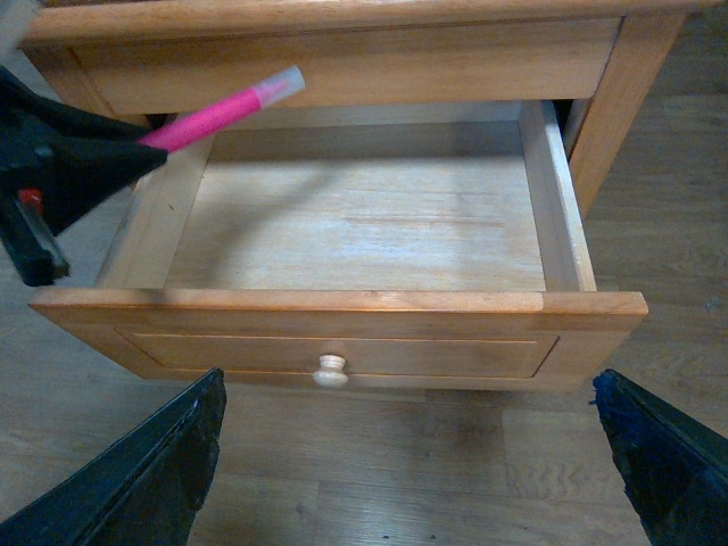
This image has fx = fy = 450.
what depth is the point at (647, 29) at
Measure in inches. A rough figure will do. 11 in
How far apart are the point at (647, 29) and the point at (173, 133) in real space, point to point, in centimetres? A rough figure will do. 30 cm
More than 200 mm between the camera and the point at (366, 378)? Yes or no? yes
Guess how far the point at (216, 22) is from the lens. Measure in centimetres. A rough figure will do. 28 cm
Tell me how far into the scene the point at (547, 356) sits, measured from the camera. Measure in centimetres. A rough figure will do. 30 cm
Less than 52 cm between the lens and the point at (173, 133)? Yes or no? yes
